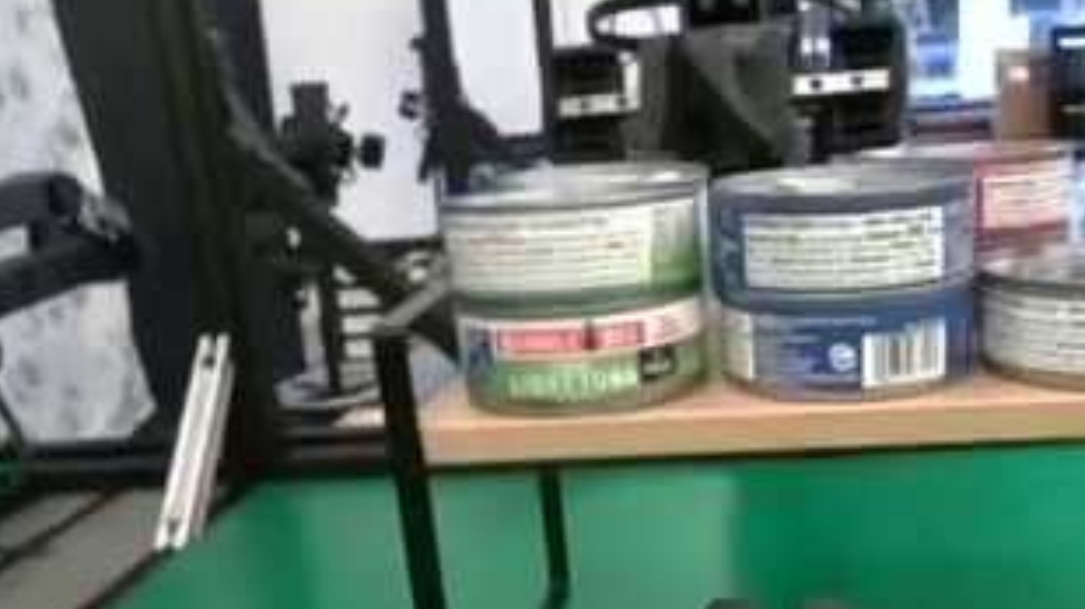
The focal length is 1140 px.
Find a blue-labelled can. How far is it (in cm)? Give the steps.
Position in the image: (845, 348)
Endpoints: (722, 349), (973, 336)
Size in pixels = √((973 − 722)² + (349 − 336)²) = 251 px
Actual size ≈ 8.0 cm
Distance from the camera = focal length × actual size ÷ size in pixels = 1140 × 8.0 ÷ 251 = 36.3 cm
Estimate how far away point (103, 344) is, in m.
3.526
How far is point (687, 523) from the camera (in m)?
0.689
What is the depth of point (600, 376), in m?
0.352
